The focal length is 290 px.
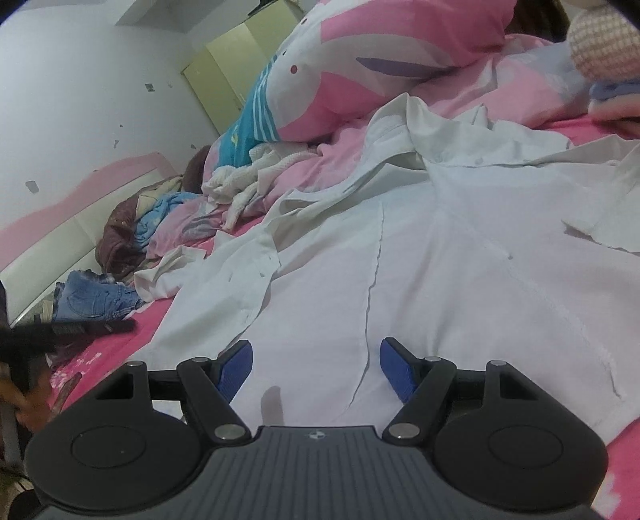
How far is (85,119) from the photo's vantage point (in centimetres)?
114.9

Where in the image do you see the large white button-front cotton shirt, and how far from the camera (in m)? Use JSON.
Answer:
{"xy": [460, 272], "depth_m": 0.172}

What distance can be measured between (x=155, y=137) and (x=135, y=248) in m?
1.028

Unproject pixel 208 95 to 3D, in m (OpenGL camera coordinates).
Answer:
(-0.875, 1.422, -1.961)

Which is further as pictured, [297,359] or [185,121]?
[185,121]

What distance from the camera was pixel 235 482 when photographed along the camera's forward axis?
0.138 ft

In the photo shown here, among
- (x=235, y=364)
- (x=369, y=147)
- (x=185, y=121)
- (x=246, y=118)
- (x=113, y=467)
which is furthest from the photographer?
(x=185, y=121)

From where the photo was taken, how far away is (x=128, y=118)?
1.434 metres

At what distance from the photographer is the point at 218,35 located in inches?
77.34

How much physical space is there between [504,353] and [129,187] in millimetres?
1689

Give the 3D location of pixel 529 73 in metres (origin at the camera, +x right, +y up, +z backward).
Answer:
(0.359, 0.339, -0.321)

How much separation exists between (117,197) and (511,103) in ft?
5.244

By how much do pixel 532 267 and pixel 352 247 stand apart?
173mm

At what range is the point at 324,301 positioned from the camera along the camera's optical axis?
0.748 ft

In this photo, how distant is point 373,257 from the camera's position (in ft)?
0.818

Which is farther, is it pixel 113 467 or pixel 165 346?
pixel 165 346

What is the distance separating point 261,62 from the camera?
173.0 cm

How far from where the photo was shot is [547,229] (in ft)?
0.500
